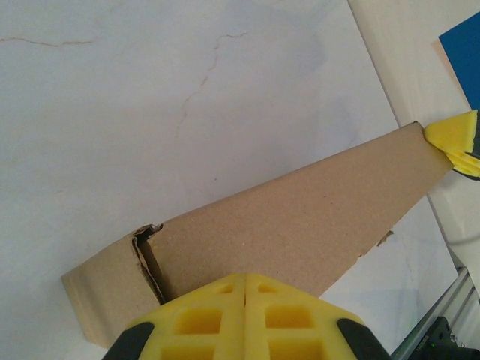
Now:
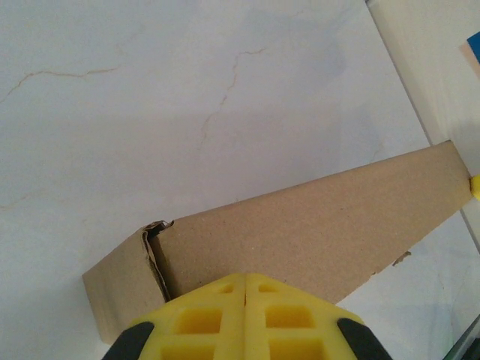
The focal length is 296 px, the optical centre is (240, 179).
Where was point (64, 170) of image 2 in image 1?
[39, 141]
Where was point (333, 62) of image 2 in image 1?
[313, 51]
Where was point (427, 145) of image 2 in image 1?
[400, 136]
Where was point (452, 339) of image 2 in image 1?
[417, 316]
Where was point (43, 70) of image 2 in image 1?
[15, 37]
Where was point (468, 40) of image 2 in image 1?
[439, 37]
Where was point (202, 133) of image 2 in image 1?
[183, 112]
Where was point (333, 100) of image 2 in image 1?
[312, 88]
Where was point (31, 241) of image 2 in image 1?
[3, 211]
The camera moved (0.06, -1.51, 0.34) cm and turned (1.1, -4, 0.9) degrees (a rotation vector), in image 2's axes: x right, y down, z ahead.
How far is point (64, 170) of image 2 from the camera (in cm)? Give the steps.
Match in image 1: (39, 141)
Lens distortion: small
Without the rotation = (39, 141) rotated by (-1.1, 4, -0.9) degrees = (68, 151)
Parallax in y = 151 − 170 = -19 px
Pixels from centre = 151 − 179 = -28 px
Depth = (focal length × move down − pixels from centre × move ahead) ÷ parallax = (296 × (-1.51) − (-28) × 0.34) ÷ (-19) = (-446.96 − (-9.52)) ÷ (-19) = -437.44 ÷ (-19) = 23.0 cm
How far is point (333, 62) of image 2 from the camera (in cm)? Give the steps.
Match in image 1: (313, 51)
Lens distortion: small
Without the rotation = (313, 51) rotated by (-1.1, 4, -0.9) degrees = (333, 54)
Parallax in y = 54 − 62 = -8 px, too small to triangulate
Depth by eye ≈ 51.4 cm
